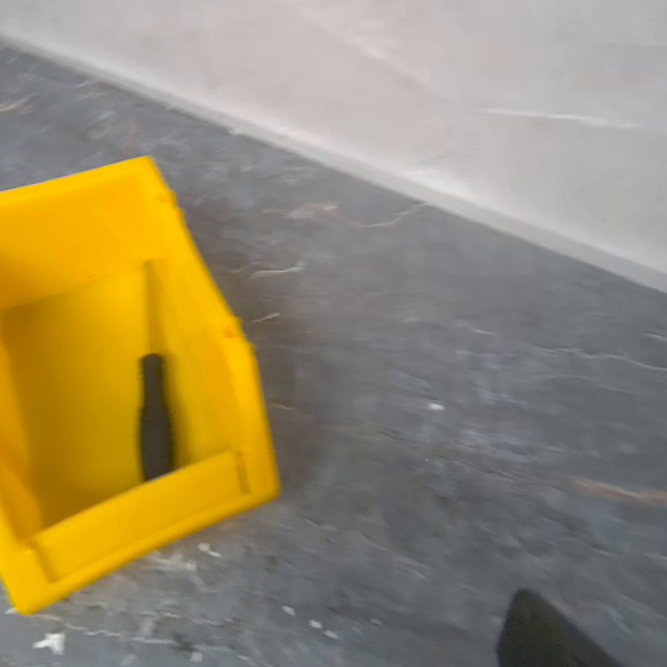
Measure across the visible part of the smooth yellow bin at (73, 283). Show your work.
Physical span ≈ 17.5 cm
Opposite edges: (5, 191), (160, 545)
Span in pixels = √((160 - 5)² + (545 - 191)²) = 386 px
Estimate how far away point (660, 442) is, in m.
0.300
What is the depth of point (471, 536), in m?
0.265
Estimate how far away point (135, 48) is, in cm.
47.0
